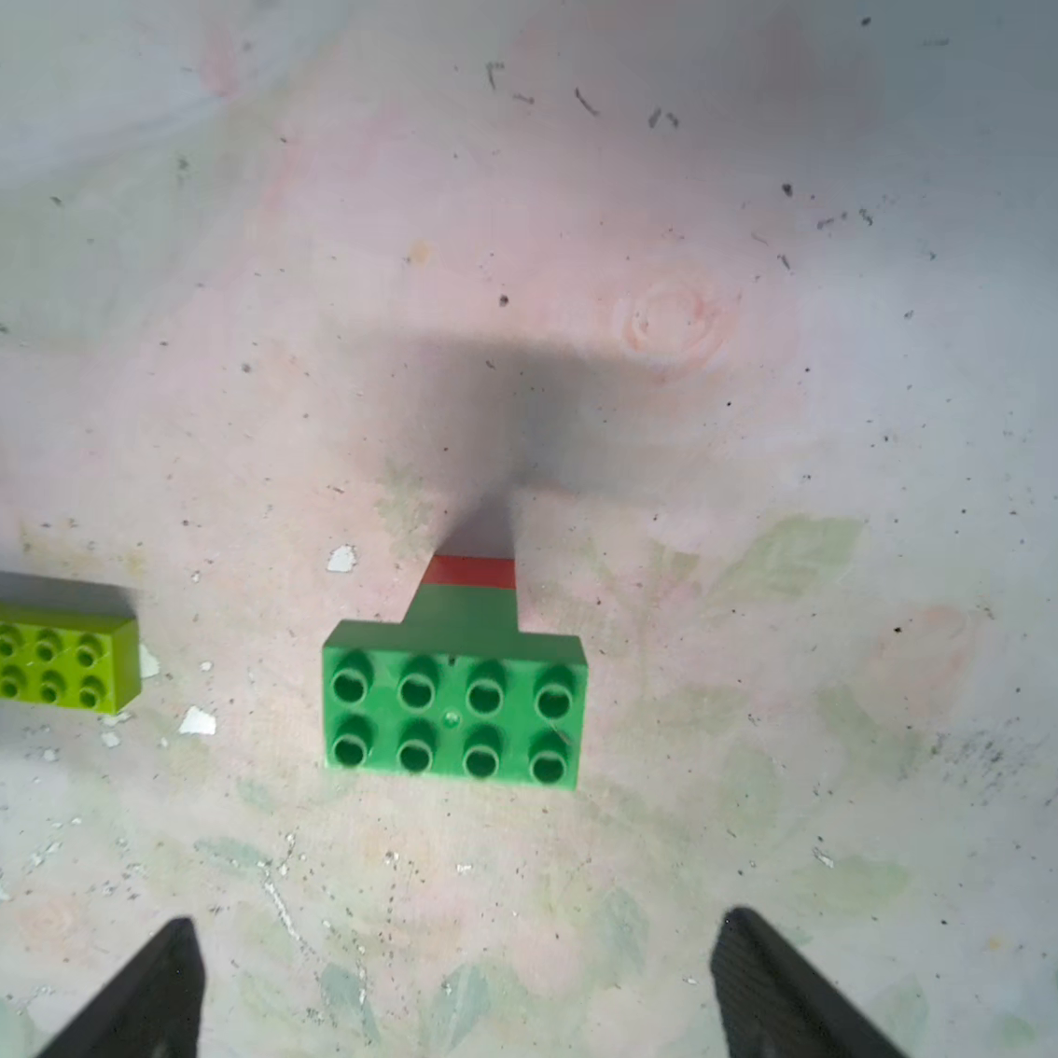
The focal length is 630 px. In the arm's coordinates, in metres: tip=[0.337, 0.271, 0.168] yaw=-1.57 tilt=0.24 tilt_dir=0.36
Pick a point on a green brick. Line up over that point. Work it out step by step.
Green brick: at (55, 659)
Where the gripper would land: (470, 752)
Gap right in the image ≈ -0.165 m
Gap up in the image ≈ -0.016 m (as if seen from straight overhead; perspective puts the point's pixel above the landing spot)
Image right, in the arm's axes = (cos(yaw), sin(yaw)) = (cos(-1.57), sin(-1.57)) = (0.001, -1.000)
Image up, in the arm's axes = (-sin(yaw), cos(yaw)) = (1.000, 0.001)
Move = gap right * image right + gap up * image up = -0.165 * (0.001, -1.000) + (-0.016) * (1.000, 0.001) = (-0.016, 0.165) m
Target = tip + move = (0.337, 0.271) + (-0.016, 0.165) = (0.321, 0.436) m
Length of the move = sqrt((-0.016)^2 + 0.165^2) = 0.166 m
Lined up before the move (within 0.02 m)? 0.166 >= 0.02, so no
